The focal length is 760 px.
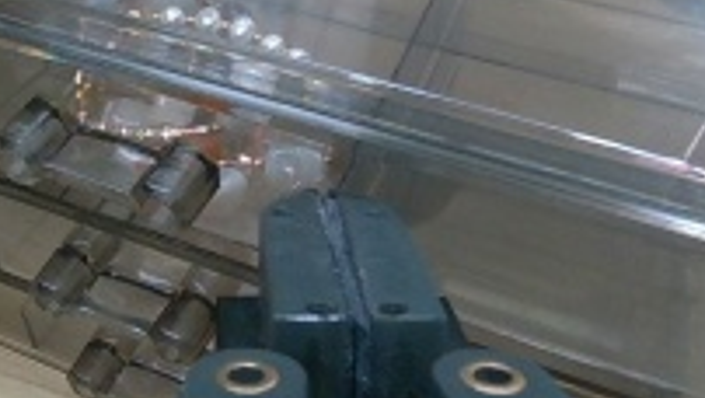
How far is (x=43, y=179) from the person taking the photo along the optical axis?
0.408ft

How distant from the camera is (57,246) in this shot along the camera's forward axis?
139 millimetres

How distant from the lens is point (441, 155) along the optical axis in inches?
3.80

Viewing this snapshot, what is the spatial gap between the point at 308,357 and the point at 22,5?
58 millimetres

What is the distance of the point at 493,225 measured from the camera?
0.339 feet

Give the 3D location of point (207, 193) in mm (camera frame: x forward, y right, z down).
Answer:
(96, -19, -1)

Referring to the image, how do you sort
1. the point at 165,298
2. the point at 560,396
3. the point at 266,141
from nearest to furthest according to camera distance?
the point at 560,396, the point at 266,141, the point at 165,298

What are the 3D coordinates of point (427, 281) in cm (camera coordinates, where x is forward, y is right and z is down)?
(8.5, 0.8, 0.9)

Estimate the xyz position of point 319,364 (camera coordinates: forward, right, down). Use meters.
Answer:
(0.080, -0.004, 0.017)

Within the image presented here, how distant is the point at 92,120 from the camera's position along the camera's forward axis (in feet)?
0.33

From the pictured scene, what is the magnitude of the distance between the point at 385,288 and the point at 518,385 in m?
0.02

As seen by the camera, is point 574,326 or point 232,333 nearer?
point 232,333

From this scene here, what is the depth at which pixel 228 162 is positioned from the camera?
0.320ft

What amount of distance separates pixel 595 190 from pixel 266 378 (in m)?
0.05

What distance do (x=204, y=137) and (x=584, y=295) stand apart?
55 mm

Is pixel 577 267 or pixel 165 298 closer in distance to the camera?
pixel 577 267

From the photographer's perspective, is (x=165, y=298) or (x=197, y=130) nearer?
(x=197, y=130)

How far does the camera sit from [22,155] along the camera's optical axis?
0.364 ft

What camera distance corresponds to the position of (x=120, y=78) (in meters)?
0.09

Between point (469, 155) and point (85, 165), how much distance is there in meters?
0.06

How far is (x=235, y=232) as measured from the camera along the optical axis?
4.21 inches

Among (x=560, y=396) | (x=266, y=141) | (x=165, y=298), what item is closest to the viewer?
(x=560, y=396)

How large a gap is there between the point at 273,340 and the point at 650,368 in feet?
0.20
